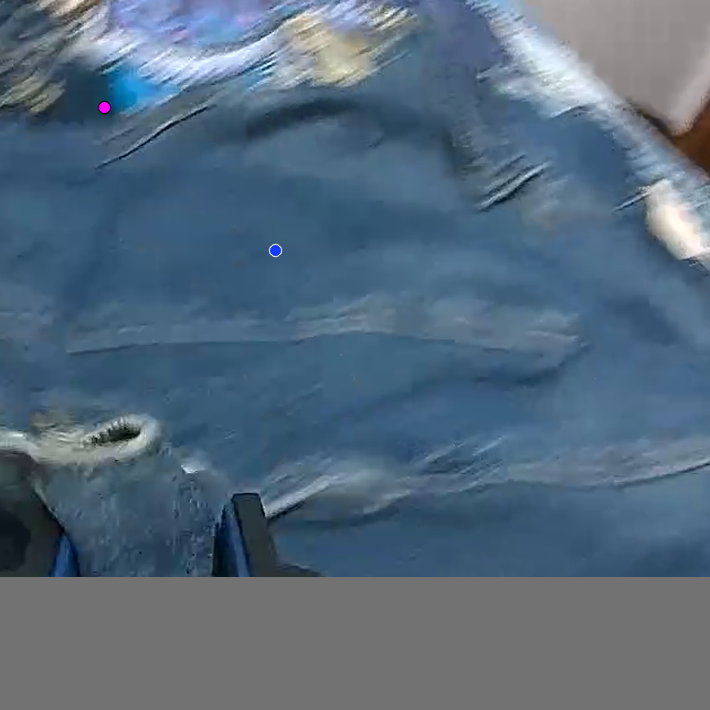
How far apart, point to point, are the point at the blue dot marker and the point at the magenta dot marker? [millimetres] 126
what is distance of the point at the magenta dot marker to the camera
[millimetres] 299
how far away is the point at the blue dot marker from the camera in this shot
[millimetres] 246
